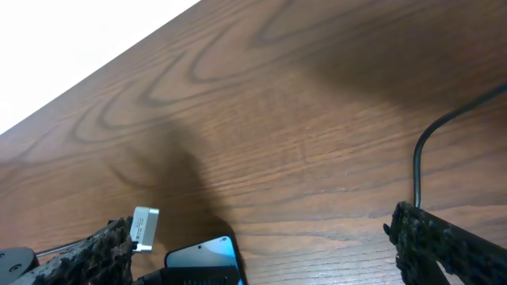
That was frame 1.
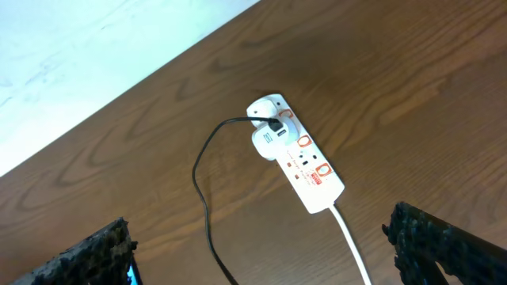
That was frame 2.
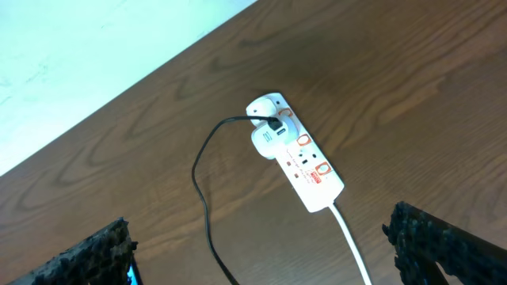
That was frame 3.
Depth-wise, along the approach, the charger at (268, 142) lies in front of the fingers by 27.9 centimetres.
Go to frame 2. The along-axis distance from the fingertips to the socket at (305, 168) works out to 27.0 centimetres.
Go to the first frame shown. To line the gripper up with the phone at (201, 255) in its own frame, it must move 16.4 centimetres down.
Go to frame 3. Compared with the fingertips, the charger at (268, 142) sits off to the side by 2.5 centimetres right.
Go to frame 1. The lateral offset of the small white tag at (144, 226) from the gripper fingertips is 10.7 centimetres left.
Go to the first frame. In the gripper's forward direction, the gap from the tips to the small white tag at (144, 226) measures 12.4 centimetres.
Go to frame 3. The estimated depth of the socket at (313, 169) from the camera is 38.9 centimetres.
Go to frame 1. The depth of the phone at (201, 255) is 28.6 centimetres.
